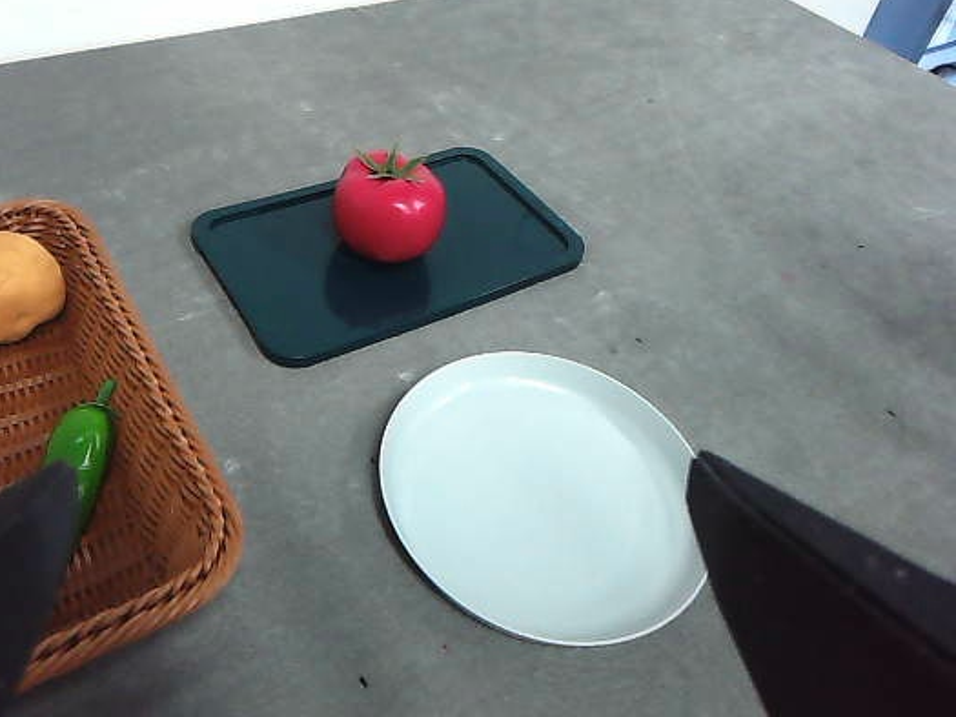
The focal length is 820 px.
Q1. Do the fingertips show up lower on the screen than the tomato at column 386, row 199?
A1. Yes.

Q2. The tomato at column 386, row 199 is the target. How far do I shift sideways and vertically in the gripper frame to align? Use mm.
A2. The in-plane displacement from the gripper axis to the tomato at column 386, row 199 amounts to 1 mm to the left and 71 mm down.

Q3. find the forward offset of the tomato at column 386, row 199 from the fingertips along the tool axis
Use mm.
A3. 434 mm along the approach axis.

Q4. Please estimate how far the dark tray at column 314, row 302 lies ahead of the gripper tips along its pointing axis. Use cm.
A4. 41.6 cm in the pointing direction.

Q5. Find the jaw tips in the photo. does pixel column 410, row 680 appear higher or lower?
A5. Pixel column 410, row 680 is lower in the photo.

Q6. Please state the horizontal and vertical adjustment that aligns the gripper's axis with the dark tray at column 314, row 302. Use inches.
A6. The sideways and vertical offset from the gripper's axis to the dark tray at column 314, row 302 is 2.0 in to the left and 5.5 in down.

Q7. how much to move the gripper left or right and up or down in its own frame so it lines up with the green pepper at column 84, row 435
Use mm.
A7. It's 153 mm to the left and 148 mm down.

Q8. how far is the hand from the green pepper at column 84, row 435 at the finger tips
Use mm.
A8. 336 mm.

